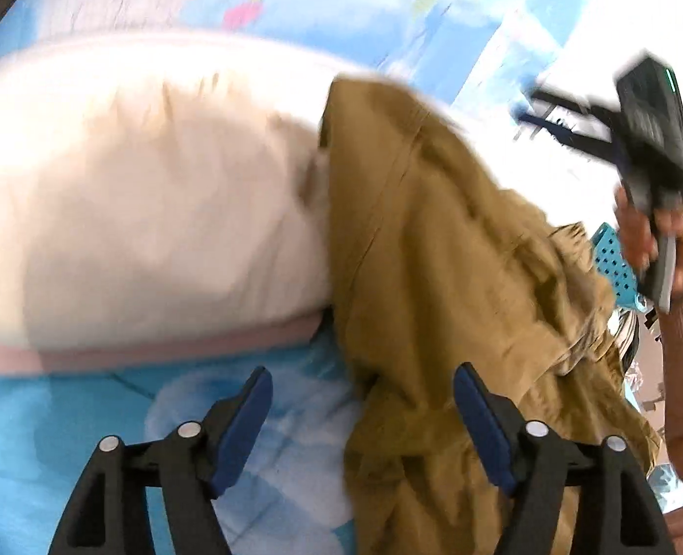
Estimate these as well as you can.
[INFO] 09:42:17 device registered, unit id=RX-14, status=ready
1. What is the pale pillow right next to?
An olive-brown garment
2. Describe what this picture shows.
A gripper's two dark fingers reach toward a crumpled olive-brown garment beside a pale pillow, while a hand holds another dark gripper-like device at the right.
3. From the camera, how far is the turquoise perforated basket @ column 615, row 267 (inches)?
26.0
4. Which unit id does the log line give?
The log line gives the unit id RX-14.
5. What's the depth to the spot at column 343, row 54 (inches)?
10.3
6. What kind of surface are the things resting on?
They are resting on a blue patterned fabric that looks like bedding.
